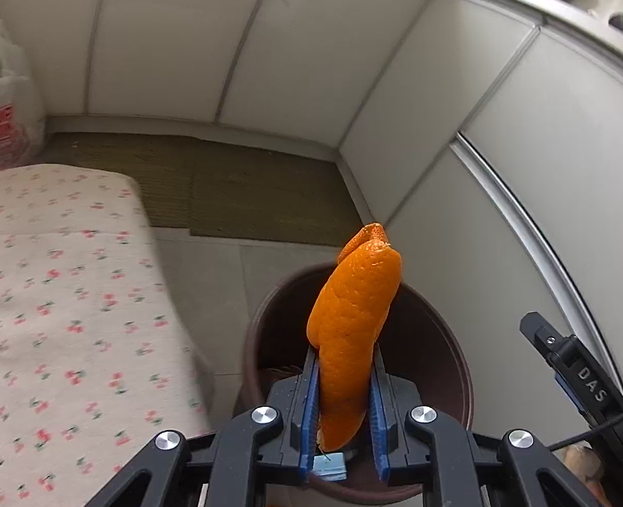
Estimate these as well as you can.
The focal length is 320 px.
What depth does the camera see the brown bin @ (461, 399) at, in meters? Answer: I'd say 0.299 m.
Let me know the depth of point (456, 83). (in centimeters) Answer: I'd say 54.8 cm.
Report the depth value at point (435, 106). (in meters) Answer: 0.607 m from the camera.
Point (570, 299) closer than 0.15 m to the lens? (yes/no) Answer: no
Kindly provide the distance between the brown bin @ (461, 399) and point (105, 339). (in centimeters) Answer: roughly 36.7 cm
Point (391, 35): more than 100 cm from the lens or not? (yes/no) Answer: no
